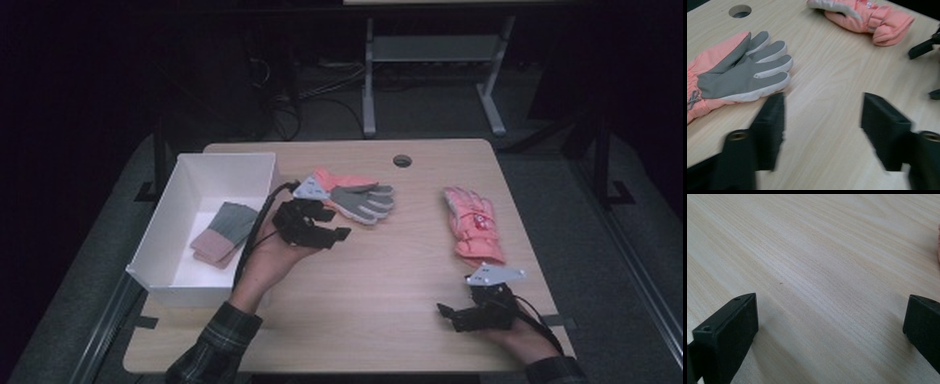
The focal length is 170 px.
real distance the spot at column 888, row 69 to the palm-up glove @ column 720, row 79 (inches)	11
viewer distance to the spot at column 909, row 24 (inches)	13
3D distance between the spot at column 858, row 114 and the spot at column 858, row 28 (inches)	7
